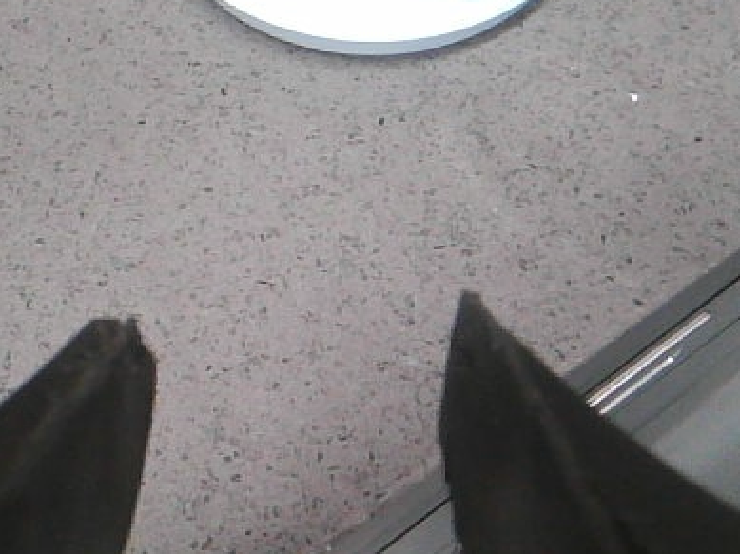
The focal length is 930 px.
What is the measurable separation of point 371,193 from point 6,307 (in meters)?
0.13

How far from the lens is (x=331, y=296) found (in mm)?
316

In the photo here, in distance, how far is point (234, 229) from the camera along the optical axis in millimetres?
325

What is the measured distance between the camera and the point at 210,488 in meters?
0.29

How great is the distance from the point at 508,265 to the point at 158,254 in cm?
12.0

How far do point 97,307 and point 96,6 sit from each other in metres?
0.14

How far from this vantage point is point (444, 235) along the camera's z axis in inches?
12.91

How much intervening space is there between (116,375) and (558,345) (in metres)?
0.22

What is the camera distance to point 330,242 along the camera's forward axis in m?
0.32

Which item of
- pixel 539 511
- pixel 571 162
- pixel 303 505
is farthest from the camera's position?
pixel 571 162

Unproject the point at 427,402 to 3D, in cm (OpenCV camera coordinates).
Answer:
(1.8, 3.9, 30.1)

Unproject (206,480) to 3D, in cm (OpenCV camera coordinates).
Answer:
(-5.0, 6.1, 28.7)

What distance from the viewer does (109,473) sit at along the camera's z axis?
10.5 centimetres

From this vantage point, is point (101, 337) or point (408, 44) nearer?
point (101, 337)

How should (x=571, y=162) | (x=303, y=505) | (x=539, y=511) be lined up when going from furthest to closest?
1. (x=571, y=162)
2. (x=303, y=505)
3. (x=539, y=511)

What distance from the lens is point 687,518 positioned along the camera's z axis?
8.2 centimetres

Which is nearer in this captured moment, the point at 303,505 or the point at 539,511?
the point at 539,511

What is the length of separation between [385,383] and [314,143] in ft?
0.31

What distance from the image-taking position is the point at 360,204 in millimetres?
332

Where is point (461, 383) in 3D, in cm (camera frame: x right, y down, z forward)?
(1.2, 1.4, 12.4)

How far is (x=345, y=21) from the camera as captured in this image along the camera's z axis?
0.36 m

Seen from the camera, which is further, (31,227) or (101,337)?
(31,227)

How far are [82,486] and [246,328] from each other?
21.3 centimetres
